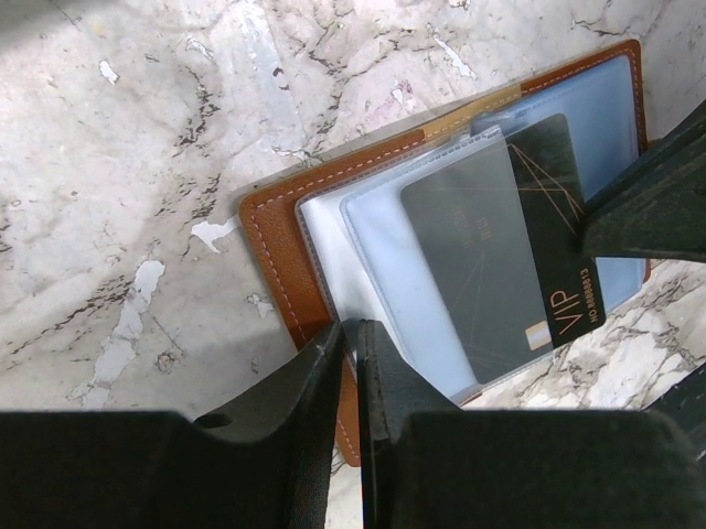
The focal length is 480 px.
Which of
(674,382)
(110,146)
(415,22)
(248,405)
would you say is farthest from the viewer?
(674,382)

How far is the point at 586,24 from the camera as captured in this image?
0.539 feet

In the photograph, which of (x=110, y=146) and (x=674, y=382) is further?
(x=674, y=382)

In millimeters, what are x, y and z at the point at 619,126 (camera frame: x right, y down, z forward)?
(98, -51, 170)

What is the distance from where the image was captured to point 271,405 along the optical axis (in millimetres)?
81

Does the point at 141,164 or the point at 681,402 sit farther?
the point at 681,402

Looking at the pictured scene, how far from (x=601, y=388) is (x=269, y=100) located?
0.201 m

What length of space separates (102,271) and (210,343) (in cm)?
3.5

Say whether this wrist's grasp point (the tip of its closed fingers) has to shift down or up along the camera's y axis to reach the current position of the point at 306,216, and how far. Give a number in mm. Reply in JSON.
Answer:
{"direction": "up", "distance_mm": 34}

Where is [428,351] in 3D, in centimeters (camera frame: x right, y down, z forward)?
(2.6, 3.0, 16.2)

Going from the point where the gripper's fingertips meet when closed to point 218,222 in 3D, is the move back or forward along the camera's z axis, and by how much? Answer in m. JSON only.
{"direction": "back", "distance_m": 0.018}

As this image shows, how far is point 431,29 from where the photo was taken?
0.141m

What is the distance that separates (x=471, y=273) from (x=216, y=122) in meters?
0.089

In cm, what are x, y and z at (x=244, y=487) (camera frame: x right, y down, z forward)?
(-1.1, 2.4, 5.1)

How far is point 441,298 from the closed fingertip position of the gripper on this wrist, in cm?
3.2

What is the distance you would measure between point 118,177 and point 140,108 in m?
0.018

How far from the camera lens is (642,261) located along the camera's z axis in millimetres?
193

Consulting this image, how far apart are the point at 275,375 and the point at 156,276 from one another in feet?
0.166

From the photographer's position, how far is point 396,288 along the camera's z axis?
150 millimetres

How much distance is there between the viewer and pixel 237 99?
0.125 meters

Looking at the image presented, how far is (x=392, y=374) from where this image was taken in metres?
0.097

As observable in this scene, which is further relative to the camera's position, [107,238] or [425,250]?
[425,250]

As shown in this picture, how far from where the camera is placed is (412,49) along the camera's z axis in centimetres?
14.0

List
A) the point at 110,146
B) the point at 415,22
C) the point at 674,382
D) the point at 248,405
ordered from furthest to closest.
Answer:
the point at 674,382 → the point at 415,22 → the point at 110,146 → the point at 248,405

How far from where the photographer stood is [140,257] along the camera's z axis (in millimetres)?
125

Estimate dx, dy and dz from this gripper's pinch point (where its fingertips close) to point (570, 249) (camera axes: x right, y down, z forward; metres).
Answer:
(0.076, -0.025, 0.011)

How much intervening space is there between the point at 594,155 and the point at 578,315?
58 mm
